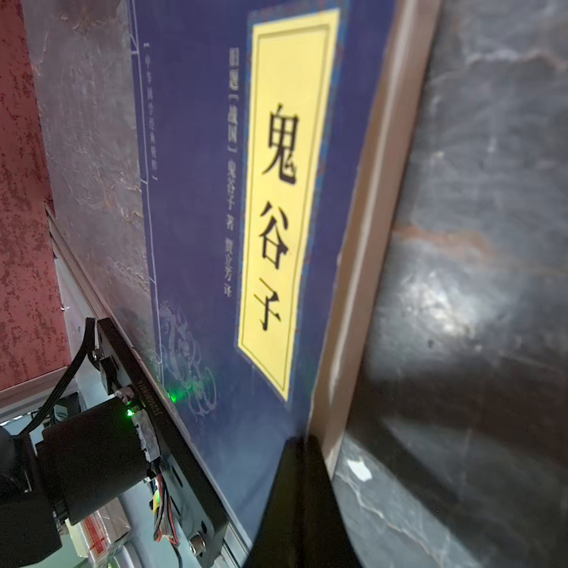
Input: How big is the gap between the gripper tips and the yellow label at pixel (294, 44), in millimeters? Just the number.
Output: 102
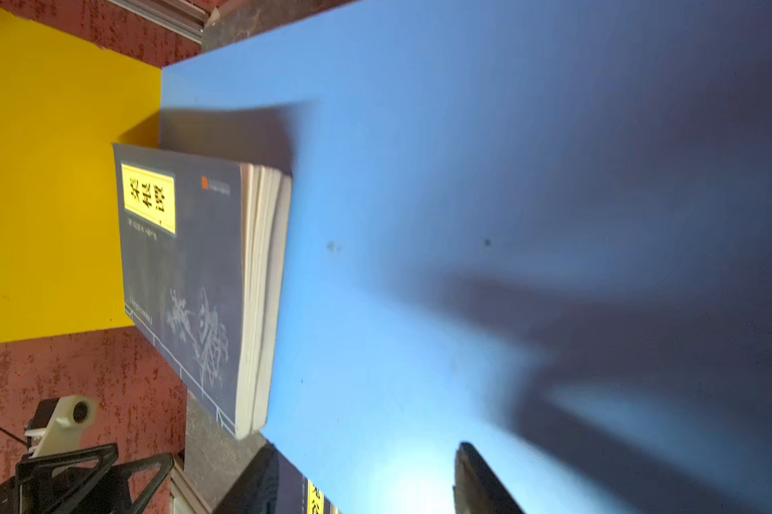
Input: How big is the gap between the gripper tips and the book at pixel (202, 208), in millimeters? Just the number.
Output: 141
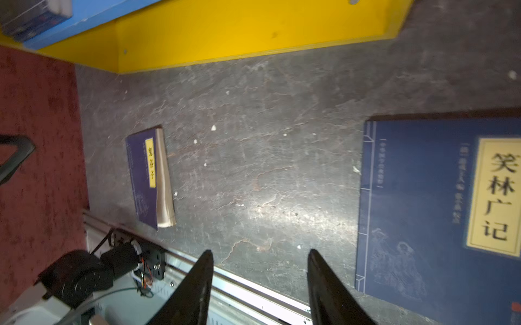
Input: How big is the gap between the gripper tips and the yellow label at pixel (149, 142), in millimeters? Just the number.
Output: 357
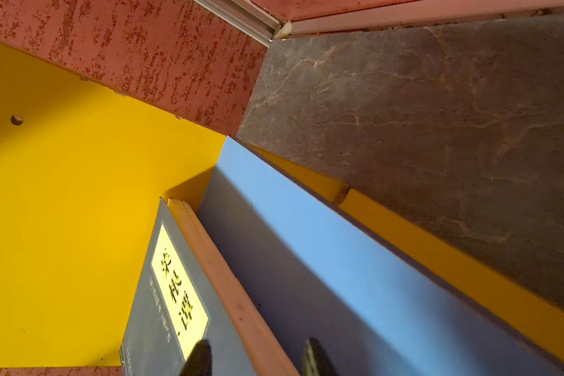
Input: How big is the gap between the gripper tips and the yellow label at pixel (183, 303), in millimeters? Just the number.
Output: 98
